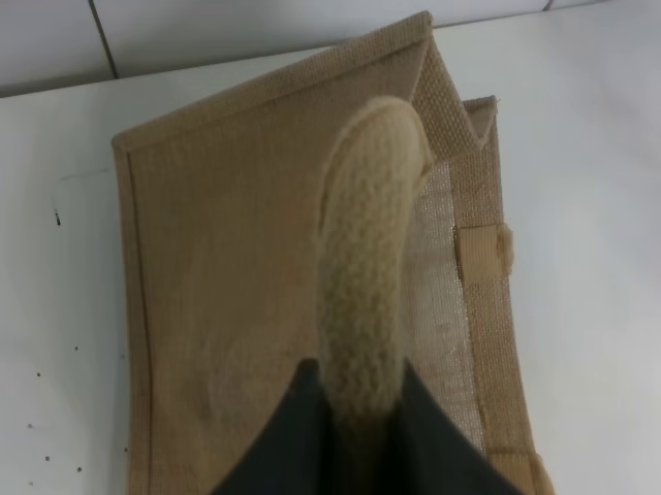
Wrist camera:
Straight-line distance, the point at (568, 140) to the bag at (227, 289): 335 millimeters.
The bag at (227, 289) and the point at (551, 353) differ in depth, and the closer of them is the bag at (227, 289).
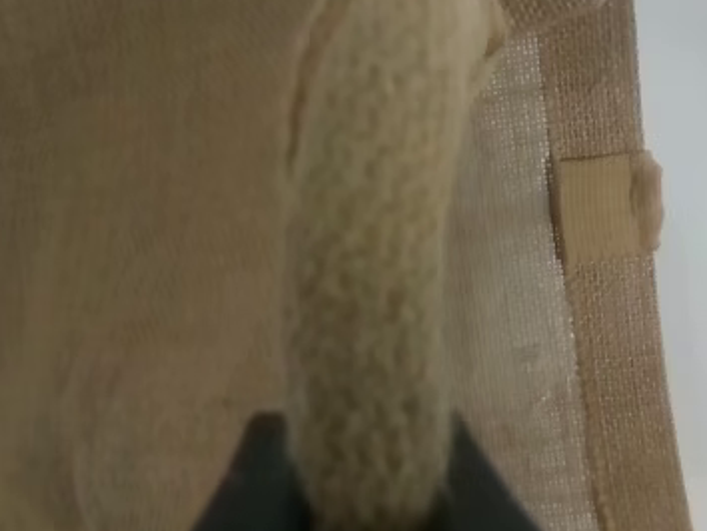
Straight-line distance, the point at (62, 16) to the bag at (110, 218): 80 millimeters.
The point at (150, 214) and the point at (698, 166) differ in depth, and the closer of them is the point at (150, 214).
